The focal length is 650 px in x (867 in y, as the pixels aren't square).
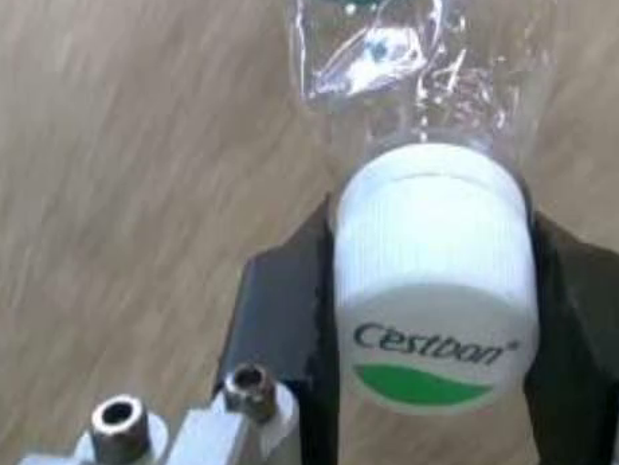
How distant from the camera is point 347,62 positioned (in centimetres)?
12.3

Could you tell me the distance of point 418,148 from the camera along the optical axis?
110 mm

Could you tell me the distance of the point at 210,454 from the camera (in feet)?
0.24

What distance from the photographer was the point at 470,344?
10.5 centimetres

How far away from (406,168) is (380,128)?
0.01m

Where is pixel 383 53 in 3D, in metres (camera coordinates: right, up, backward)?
(0.014, 0.025, -0.119)

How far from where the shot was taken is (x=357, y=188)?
11.4 centimetres

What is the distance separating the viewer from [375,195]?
0.11 m

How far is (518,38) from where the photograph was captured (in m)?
0.12

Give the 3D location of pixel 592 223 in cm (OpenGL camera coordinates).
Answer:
(9.6, 0.2, -21.5)

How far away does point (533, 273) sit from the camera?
0.11 meters

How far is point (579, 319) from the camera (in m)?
0.09

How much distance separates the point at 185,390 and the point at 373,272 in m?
0.12

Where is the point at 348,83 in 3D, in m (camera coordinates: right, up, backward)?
(0.008, 0.021, -0.122)

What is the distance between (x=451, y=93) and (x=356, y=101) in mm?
17
